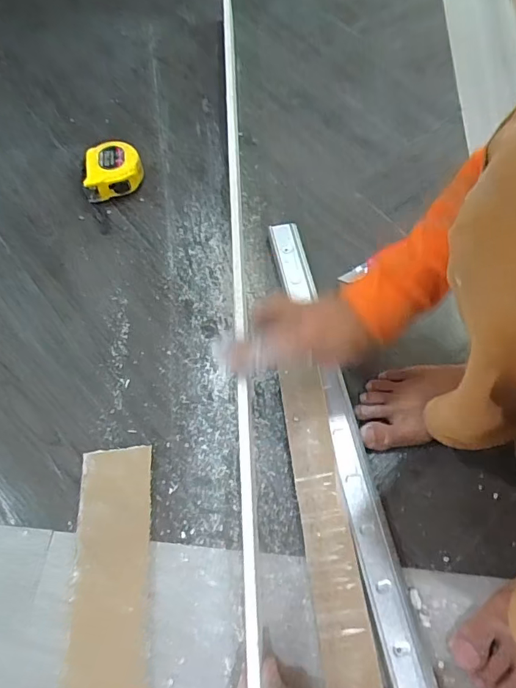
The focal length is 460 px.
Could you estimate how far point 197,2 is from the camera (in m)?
0.981

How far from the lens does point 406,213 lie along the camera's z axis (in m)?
0.667

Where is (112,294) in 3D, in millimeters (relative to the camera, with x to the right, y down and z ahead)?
(-191, -65, 603)

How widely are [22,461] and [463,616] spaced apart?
479 millimetres

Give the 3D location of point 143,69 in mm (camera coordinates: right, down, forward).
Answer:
(-207, -497, 837)

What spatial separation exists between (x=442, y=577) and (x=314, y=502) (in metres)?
0.148

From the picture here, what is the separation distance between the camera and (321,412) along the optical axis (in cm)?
51.2

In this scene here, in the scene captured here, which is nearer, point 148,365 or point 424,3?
point 148,365

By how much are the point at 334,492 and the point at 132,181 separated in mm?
505

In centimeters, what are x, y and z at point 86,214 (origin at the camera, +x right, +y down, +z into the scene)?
(-24.7, -18.6, 66.4)

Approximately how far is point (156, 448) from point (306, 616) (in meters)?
0.228

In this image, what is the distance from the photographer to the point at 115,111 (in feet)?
2.522

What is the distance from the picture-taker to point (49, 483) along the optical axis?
1.612ft

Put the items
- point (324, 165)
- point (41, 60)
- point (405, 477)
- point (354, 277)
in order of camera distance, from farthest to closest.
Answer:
point (41, 60) > point (324, 165) > point (354, 277) > point (405, 477)

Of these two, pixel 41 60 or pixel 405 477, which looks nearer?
pixel 405 477

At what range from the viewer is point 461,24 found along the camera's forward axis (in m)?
1.083

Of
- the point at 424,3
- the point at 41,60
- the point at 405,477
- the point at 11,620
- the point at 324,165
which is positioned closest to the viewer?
the point at 11,620

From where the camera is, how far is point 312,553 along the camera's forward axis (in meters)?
0.451

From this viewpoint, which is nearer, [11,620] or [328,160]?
[11,620]

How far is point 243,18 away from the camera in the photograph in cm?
90.6

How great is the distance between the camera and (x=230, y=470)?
50.2cm

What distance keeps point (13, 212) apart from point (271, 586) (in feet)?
1.955

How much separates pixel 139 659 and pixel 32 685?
9.2 cm
